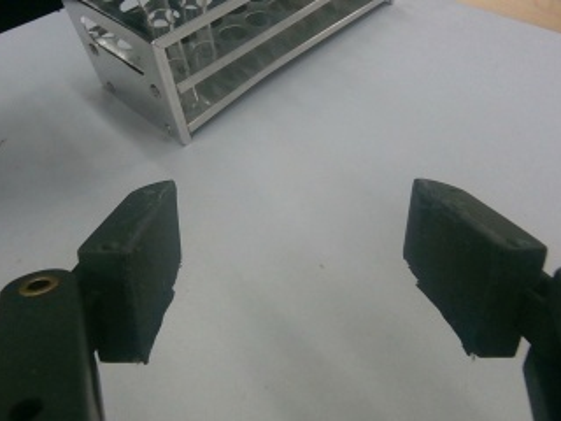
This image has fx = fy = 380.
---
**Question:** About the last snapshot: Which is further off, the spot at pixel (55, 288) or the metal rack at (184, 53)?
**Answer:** metal rack at (184, 53)

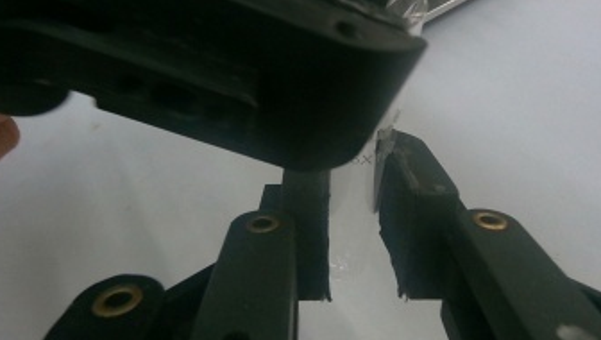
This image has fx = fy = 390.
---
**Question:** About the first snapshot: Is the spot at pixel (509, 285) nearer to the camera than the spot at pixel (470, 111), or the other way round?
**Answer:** spot at pixel (509, 285)

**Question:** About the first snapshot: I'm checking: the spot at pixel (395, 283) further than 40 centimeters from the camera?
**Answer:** No

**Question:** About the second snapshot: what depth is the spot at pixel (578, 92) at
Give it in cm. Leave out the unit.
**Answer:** 22

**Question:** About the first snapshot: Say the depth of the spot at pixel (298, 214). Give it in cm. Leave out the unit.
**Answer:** 21

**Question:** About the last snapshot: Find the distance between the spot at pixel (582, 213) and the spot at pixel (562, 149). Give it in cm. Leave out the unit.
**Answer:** 4

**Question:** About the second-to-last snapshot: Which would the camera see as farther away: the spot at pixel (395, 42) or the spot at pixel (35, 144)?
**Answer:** spot at pixel (395, 42)

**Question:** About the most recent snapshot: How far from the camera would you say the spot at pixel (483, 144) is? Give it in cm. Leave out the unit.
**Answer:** 21

